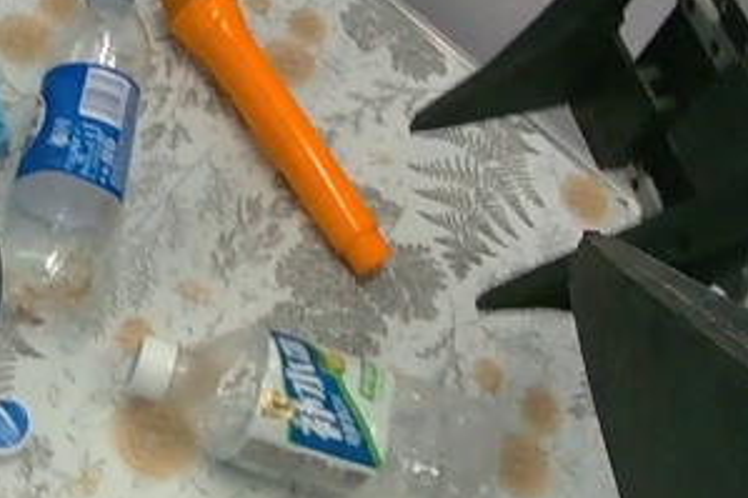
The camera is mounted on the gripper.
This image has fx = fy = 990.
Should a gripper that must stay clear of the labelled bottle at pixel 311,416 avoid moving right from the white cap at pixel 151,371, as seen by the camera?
yes
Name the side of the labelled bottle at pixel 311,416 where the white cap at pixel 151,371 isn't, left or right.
right
